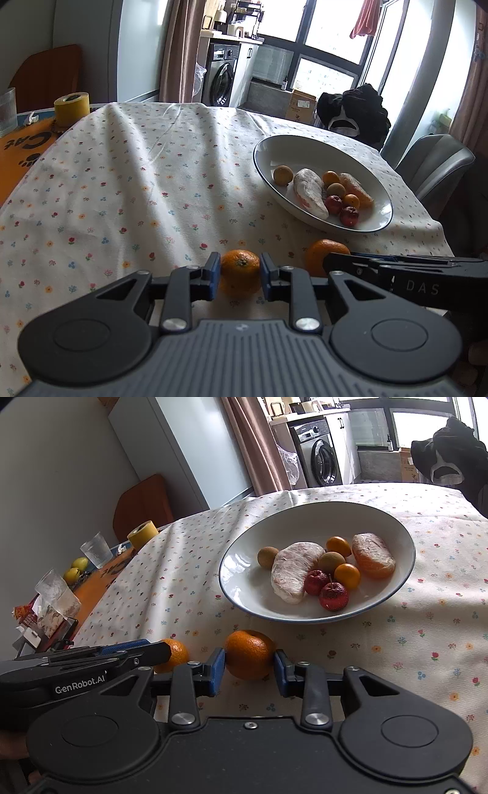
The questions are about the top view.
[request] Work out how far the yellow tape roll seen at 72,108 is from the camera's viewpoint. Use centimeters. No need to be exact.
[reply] 32 cm
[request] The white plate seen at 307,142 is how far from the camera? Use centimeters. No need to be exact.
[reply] 36 cm
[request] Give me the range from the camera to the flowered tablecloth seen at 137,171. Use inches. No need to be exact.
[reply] 10 in
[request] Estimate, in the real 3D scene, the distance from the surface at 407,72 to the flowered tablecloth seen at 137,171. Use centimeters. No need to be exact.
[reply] 181 cm
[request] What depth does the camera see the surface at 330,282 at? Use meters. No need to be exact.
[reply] 0.09 m
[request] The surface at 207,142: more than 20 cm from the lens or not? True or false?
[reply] true
